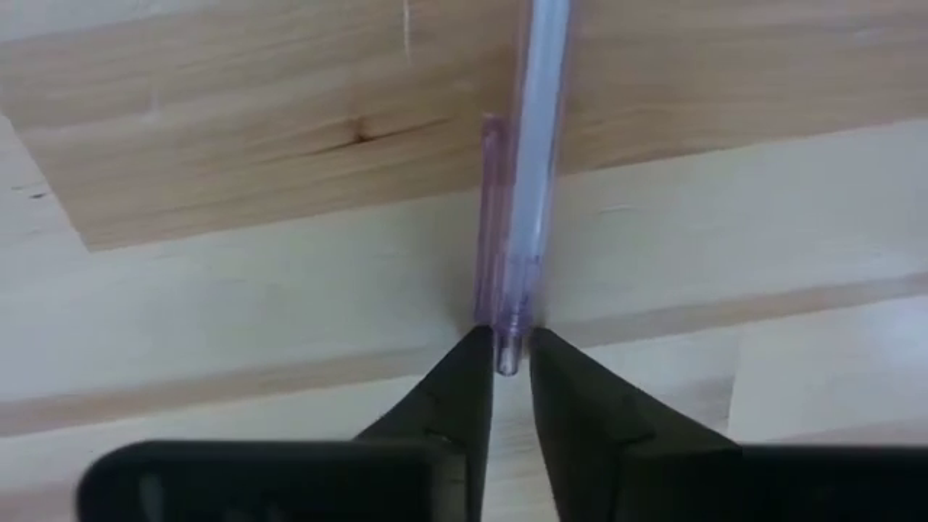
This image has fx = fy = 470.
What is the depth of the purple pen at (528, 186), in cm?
9.0
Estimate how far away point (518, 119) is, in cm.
8.5
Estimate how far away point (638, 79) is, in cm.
8.3
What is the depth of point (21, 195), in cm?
8.7
